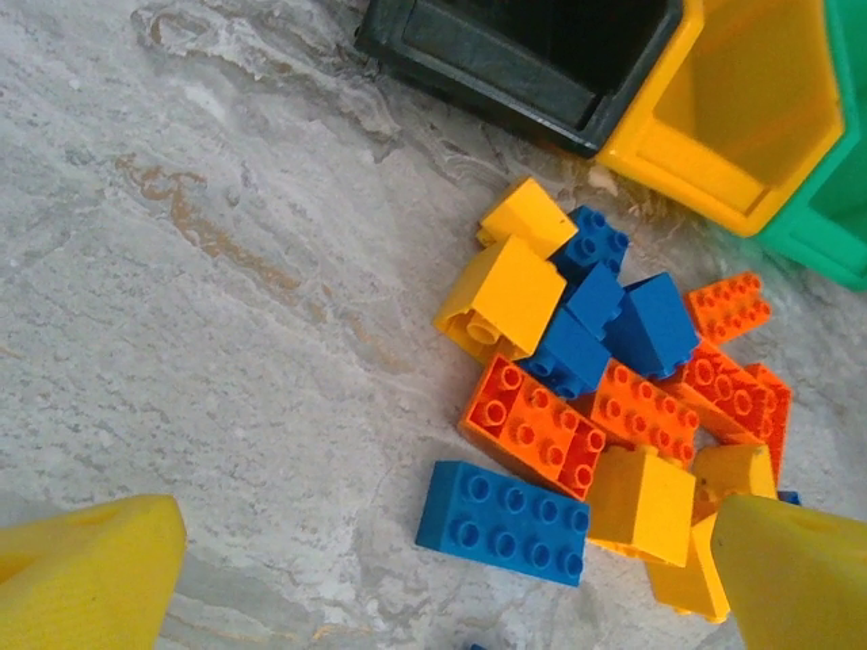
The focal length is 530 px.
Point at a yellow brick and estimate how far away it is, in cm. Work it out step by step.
Pixel: (501, 304)
Edges: (468, 350), (540, 259)
Apparent span = sqrt((540 - 468)^2 + (350 - 259)^2) = 116 px
Actual span ≈ 4.7 cm
Depth = focal length * actual span / apparent span = 530 * 4.7 / 116 = 21.5 cm
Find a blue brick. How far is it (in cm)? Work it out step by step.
Pixel: (495, 520)
Edges: (496, 565), (518, 480)
Apparent span = sqrt((518 - 496)^2 + (565 - 480)^2) = 88 px
Actual span ≈ 3.1 cm
Depth = focal length * actual span / apparent span = 530 * 3.1 / 88 = 18.7 cm
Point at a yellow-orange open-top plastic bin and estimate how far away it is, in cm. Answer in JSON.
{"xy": [736, 115], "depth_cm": 31.8}
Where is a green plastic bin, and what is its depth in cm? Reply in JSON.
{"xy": [820, 229], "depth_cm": 31.0}
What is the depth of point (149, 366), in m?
0.167
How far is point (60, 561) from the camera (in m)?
0.066
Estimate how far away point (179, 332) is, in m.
0.173
